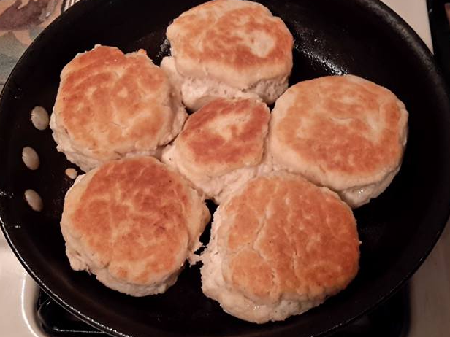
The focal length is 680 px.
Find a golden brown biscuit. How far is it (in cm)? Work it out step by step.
Location: (280, 248)
Edges: (204, 292), (350, 208)
Apparent size = sqrt((350 - 204)^2 + (292 - 208)^2) = 168 px
Actual size: about 8.6 cm
Distance = focal length * actual size / apparent size = 680 * 8.6 / 168 = 34.8 cm
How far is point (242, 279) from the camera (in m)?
0.340
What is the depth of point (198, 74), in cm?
40.7
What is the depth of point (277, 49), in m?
0.407
